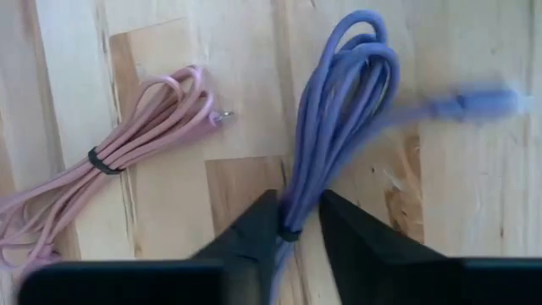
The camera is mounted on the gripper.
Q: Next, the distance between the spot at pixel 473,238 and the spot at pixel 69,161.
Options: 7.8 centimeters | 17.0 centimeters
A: 17.0 centimeters
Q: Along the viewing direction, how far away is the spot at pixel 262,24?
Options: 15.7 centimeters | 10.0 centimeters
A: 10.0 centimeters
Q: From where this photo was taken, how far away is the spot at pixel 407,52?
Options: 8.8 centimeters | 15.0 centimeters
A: 8.8 centimeters
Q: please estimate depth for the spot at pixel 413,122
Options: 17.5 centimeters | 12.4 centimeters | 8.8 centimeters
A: 8.8 centimeters
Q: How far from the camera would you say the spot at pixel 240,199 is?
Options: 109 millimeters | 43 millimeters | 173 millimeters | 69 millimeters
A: 109 millimeters
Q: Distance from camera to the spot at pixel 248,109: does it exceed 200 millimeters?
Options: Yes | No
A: No
